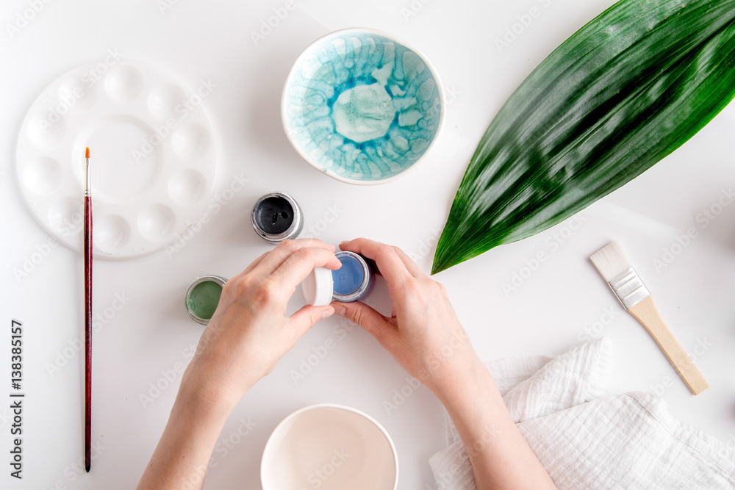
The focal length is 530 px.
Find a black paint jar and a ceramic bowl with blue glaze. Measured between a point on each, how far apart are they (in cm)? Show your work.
Black paint jar: pixel (277, 217), depth ≈ 43.9 cm
Ceramic bowl with blue glaze: pixel (361, 106), depth ≈ 44.9 cm
Offset in the image plane ≈ 11.8 cm
Depth offset = 44.9 − 43.9 = 1.0 cm
Straight-line distance = √(offset in the image plane² + depth offset²) = √(11.8² + 1.0²) = 11.8 cm
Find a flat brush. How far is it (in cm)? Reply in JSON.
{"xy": [645, 311], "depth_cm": 45.5}
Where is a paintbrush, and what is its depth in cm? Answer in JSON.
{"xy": [87, 314], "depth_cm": 44.6}
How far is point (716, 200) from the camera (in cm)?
46.3
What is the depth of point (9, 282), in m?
0.459
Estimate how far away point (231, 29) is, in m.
0.457
